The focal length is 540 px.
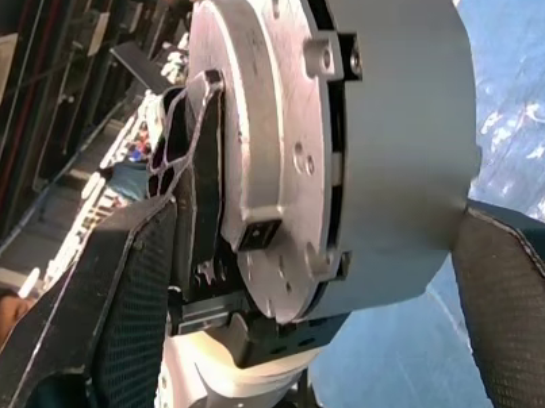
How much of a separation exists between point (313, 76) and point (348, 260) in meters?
0.03

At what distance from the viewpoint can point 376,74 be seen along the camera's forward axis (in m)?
0.09

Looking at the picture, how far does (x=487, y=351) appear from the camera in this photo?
0.09m

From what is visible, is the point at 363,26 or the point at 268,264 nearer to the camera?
the point at 363,26

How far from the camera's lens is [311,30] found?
0.09 m

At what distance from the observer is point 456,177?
0.10 m

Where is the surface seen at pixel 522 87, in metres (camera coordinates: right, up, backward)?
(0.125, 0.059, -0.269)

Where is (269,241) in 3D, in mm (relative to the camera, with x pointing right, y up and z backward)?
(-1, -8, -116)

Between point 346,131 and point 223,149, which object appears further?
point 223,149

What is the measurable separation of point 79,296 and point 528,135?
239mm

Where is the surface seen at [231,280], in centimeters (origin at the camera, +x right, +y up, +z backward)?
(-1.1, -2.0, -14.4)

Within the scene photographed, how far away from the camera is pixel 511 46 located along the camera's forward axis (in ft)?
0.94

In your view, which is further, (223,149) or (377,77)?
(223,149)

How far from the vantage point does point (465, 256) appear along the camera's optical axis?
9.7 centimetres

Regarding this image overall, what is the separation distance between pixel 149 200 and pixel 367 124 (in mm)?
42

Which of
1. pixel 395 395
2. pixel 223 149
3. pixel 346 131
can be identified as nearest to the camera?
pixel 346 131

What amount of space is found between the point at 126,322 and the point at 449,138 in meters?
0.06

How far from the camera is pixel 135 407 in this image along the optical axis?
0.07 m

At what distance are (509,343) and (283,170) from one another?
0.05 metres

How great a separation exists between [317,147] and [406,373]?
0.752 feet

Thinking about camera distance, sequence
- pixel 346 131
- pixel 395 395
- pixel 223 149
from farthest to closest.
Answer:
pixel 395 395, pixel 223 149, pixel 346 131

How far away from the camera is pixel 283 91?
103 millimetres

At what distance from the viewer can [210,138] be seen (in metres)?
0.12
